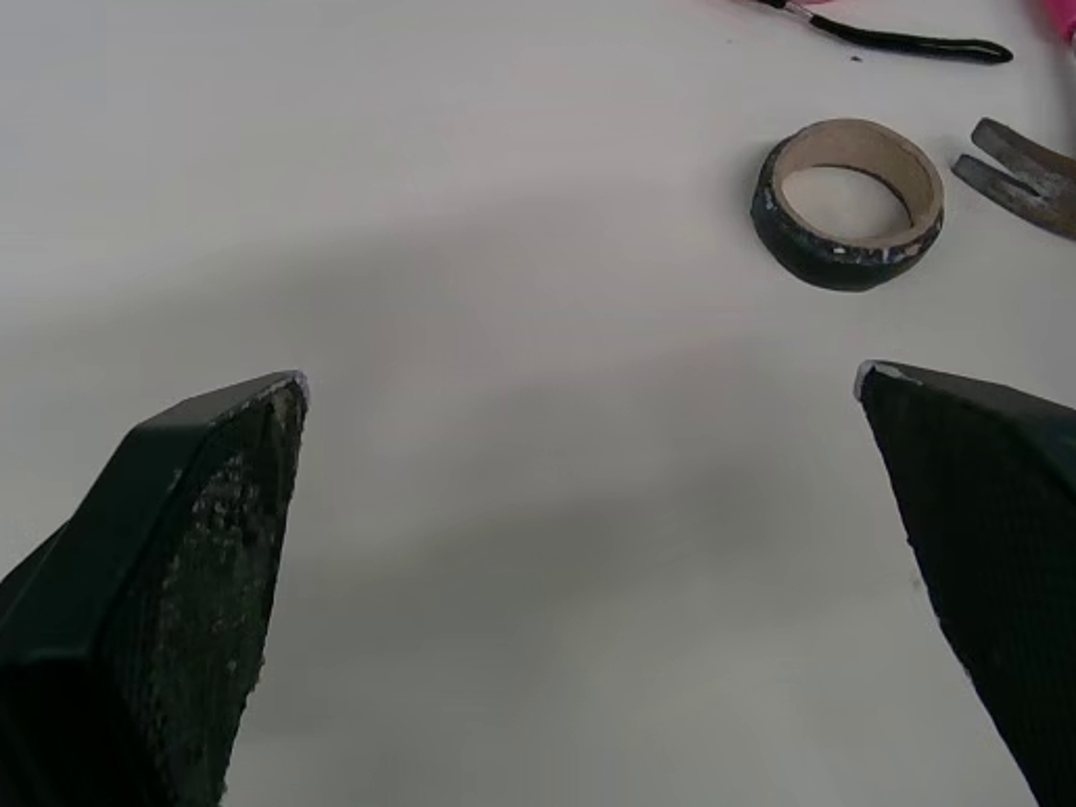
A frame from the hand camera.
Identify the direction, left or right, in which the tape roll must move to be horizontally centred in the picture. left
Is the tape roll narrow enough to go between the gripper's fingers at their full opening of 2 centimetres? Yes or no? no
